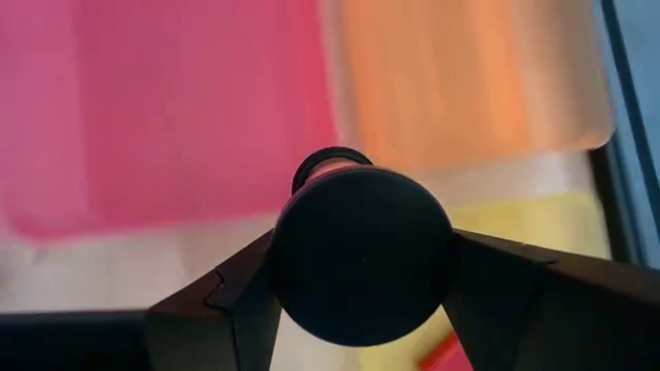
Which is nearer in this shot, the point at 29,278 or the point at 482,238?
the point at 482,238

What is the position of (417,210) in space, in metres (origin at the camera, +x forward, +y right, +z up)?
(0.085, 0.022, -0.006)

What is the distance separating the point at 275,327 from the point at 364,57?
25.5 cm

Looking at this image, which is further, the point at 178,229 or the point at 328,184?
the point at 178,229

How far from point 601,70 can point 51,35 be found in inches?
16.73

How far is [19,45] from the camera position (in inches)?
9.34

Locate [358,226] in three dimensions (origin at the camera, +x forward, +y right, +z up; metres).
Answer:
(0.084, 0.007, -0.010)

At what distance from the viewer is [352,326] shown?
3.42 inches

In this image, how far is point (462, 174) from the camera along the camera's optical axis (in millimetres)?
299

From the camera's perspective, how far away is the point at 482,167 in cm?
30.4

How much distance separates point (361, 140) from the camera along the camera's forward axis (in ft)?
0.93

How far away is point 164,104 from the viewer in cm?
25.4

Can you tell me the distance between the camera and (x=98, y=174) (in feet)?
0.79

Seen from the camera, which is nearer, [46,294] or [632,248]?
[46,294]

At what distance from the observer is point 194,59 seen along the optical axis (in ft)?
0.86

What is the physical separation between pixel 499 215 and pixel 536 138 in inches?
3.40

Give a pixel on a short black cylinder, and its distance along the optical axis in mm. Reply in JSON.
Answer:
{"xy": [360, 256], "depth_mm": 85}

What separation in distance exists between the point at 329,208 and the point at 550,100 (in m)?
0.33
